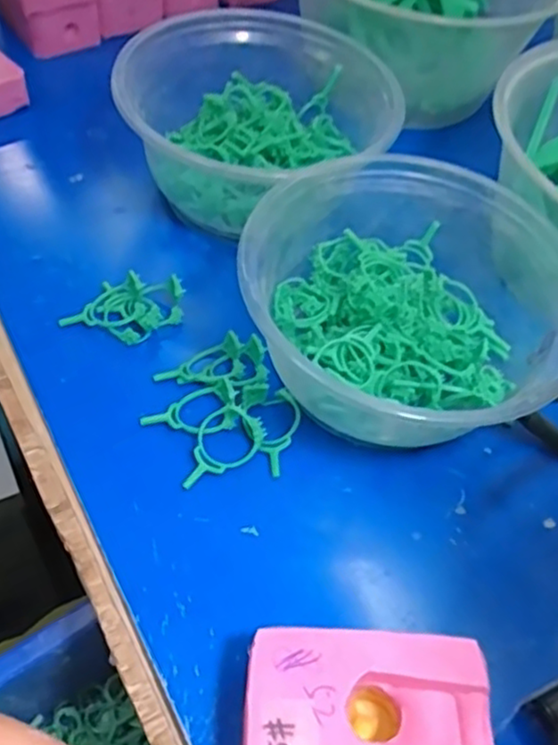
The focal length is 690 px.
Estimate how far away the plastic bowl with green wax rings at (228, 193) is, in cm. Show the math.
Opposite edges: (157, 186), (378, 58)
True size: about 12.9 cm
Size in the image = sqrt((378 - 157)^2 + (186 - 58)^2) = 255 px
Depth = focal length * true size / size in the image = 690 * 12.9 / 255 = 34.9 cm
